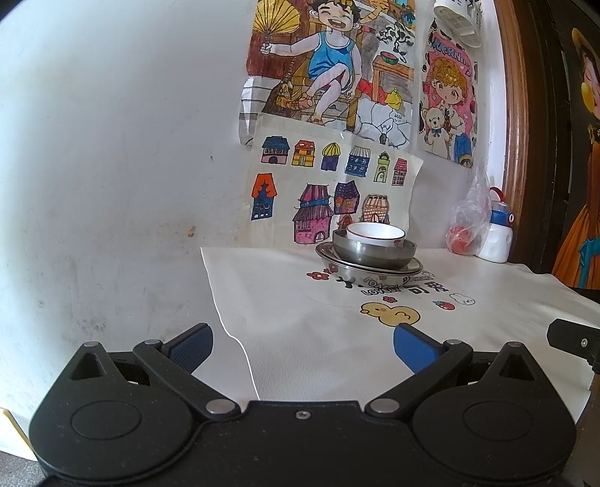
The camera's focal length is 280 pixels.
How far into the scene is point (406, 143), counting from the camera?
54.7 cm

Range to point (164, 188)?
39.0 cm

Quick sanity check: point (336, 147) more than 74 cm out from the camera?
nope

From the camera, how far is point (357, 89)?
46.5 cm

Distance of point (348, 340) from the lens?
23.8 cm

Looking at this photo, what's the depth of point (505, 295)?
38.6 cm

